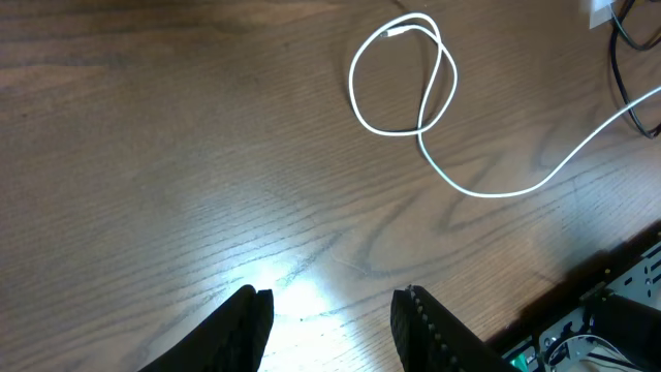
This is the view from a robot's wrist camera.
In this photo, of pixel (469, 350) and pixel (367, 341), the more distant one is pixel (367, 341).
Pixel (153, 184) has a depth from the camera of 0.246 metres.
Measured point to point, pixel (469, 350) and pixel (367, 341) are 0.291 metres apart.
